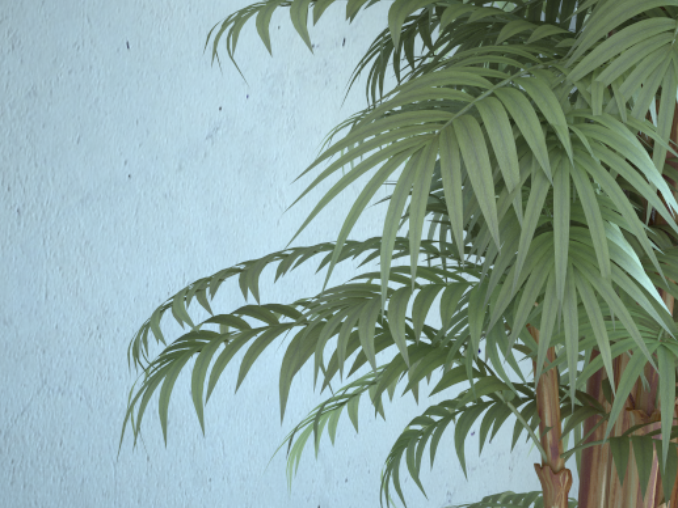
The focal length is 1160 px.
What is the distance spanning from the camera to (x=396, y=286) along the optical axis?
2353 millimetres

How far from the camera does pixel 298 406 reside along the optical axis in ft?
7.35

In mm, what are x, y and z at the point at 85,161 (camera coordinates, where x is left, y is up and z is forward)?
(425, 155, 1926)

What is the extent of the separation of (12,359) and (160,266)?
0.30m

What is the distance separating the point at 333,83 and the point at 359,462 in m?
0.75

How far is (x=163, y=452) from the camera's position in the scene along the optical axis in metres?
2.07

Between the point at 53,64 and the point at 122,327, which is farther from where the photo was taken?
the point at 122,327

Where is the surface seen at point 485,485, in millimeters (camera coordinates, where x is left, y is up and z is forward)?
(-308, -488, 2553)

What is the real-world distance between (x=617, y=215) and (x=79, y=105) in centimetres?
127

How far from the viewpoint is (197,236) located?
6.79 feet

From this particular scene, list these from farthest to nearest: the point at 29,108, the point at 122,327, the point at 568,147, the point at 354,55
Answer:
the point at 354,55
the point at 122,327
the point at 29,108
the point at 568,147

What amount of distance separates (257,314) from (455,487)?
1488 mm

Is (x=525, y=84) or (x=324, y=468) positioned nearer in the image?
(x=525, y=84)

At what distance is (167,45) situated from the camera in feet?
6.54

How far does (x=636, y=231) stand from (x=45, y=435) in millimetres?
1400

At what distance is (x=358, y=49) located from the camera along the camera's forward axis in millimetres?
2238

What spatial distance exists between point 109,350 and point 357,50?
0.75 m

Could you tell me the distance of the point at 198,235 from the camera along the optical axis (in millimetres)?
2071

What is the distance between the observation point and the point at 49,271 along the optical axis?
1.91 m

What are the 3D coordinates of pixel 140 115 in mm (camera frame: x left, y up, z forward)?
(341, 238, 1977)

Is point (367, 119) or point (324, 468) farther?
point (324, 468)

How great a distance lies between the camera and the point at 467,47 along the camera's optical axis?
4.12 feet

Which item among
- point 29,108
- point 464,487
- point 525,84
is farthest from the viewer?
point 464,487
